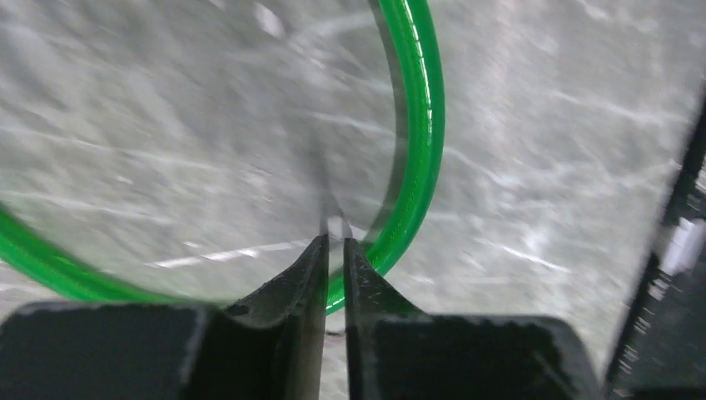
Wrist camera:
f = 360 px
Need the farther of the point at (x=678, y=350) and the point at (x=239, y=50) from the camera. Use a full sentence.
Between the point at (x=678, y=350) and the point at (x=239, y=50), the one lying at greater depth is the point at (x=678, y=350).
Which of the point at (x=633, y=144) or the point at (x=306, y=357) is the shorter distance from the camera? Use a full sentence.
In this photo, of the point at (x=633, y=144) and the point at (x=306, y=357), the one closer to the camera is the point at (x=306, y=357).
Along the viewing direction, how far away is the point at (x=285, y=224) in cm? Use a full sentence.
Along the camera's viewing axis, the point at (x=285, y=224) is 14.8 cm out.
I'd like the distance from the camera to the point at (x=161, y=40). In cm, please. Use a full sentence.
In camera coordinates, the point at (x=161, y=40) has a depth of 10.8 cm.
i need the depth for the point at (x=624, y=252)
In cm, please. Use a full sentence.
The camera sees the point at (x=624, y=252) at a depth of 15.7 cm.
